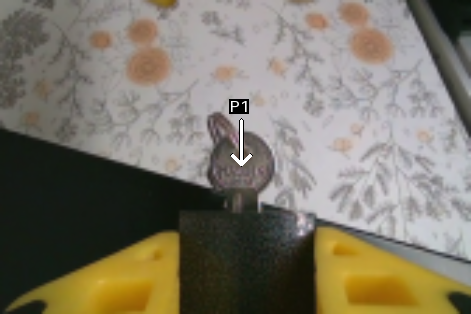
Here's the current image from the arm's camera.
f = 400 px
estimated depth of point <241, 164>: 98 mm.
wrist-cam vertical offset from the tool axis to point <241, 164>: Up by 16 mm.
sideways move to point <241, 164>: Left by 1 mm.
